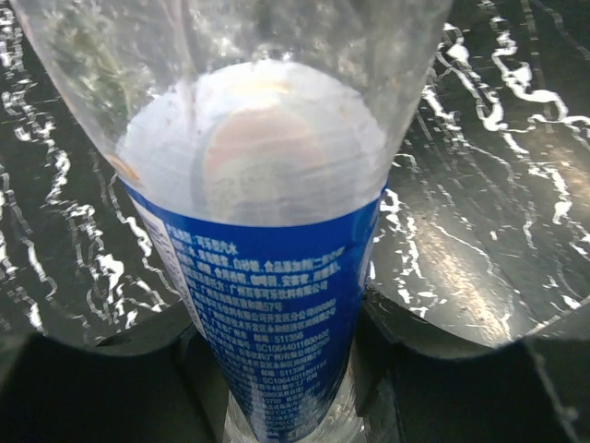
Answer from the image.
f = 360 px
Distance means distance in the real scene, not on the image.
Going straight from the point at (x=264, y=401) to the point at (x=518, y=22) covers 40.9 cm.
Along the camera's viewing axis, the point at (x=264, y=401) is 8.9 cm out.
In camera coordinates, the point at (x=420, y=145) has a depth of 35.3 cm.
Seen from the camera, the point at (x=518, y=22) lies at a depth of 33.9 cm.
